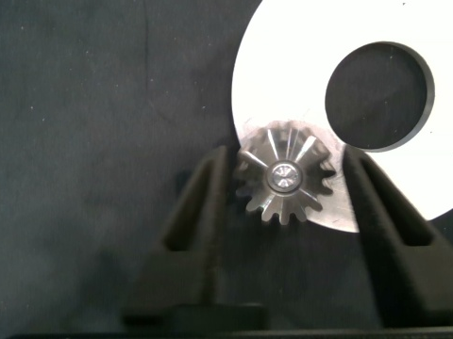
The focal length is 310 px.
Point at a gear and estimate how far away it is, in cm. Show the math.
Position in the image: (284, 168)
Edge pixels: (237, 167), (322, 179)
Size in the image = √((322 - 237)² + (179 - 167)²) = 86 px
Real size ≈ 3.4 cm
Distance = focal length × real size / size in the image = 310 × 3.4 / 86 = 12.3 cm
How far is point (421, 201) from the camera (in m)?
0.15
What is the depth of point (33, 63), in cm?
15.5
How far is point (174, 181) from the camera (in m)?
0.17
